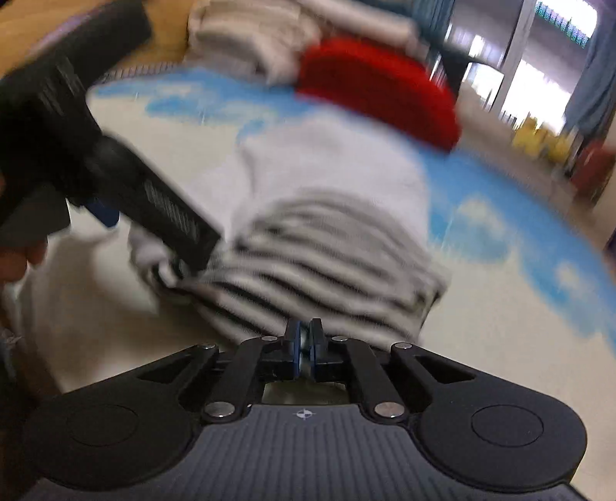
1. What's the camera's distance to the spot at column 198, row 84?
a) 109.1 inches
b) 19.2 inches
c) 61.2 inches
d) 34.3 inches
d
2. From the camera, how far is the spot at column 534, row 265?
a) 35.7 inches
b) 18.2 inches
b
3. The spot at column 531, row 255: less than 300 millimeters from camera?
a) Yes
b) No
b
